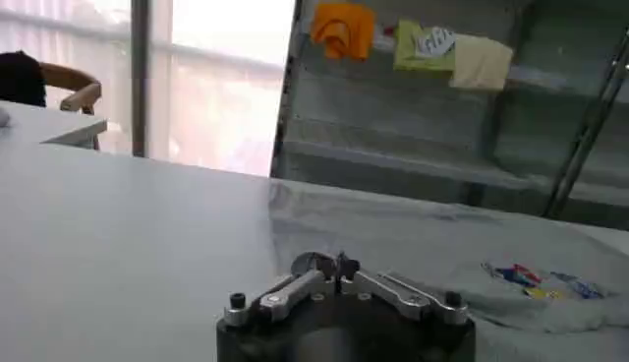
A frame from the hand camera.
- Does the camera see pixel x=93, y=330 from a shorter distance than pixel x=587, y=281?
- yep
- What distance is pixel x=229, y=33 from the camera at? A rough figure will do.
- approx. 1473 millimeters
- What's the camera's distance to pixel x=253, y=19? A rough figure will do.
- approx. 1453 millimeters
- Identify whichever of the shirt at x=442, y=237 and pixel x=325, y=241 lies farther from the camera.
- the shirt at x=442, y=237
